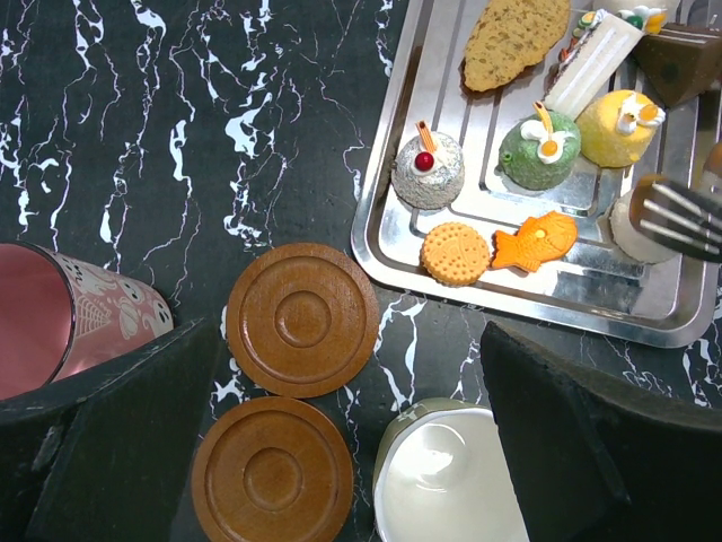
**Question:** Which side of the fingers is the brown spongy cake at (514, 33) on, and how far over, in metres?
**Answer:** right 0.124 m

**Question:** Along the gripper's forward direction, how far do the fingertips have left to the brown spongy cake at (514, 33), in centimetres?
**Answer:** 27.6 cm

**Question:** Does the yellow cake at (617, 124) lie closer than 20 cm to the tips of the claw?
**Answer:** no

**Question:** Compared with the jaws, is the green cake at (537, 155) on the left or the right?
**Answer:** right

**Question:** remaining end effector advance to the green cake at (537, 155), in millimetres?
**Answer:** 178 mm

